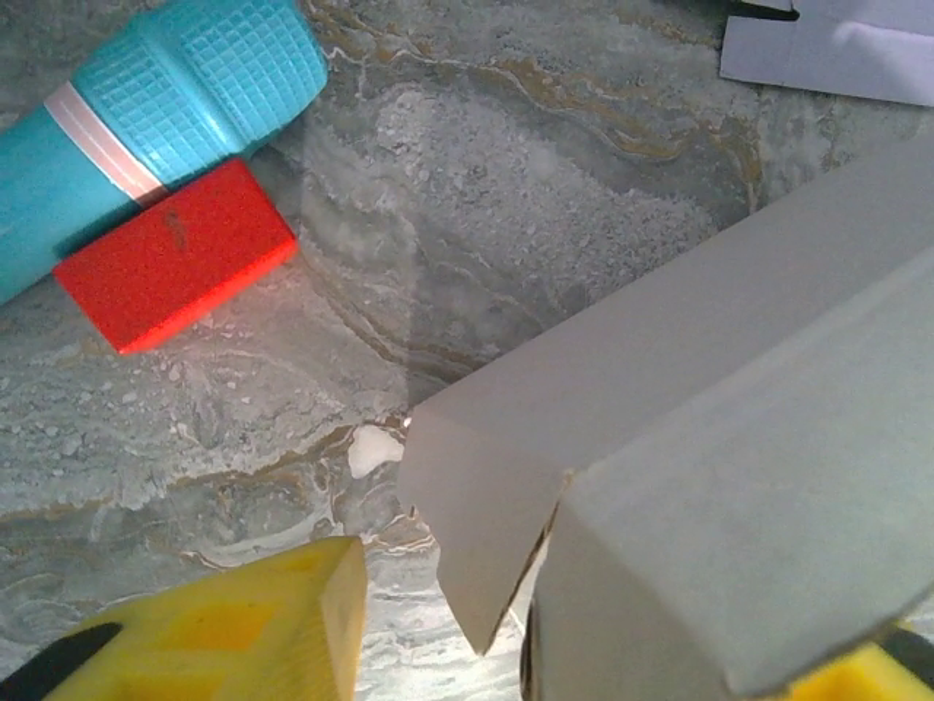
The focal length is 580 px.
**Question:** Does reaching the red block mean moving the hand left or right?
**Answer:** Left.

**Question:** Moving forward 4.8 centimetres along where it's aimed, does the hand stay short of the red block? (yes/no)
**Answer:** Yes.

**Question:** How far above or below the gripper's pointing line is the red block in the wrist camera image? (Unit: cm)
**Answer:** Up: 2.5 centimetres.

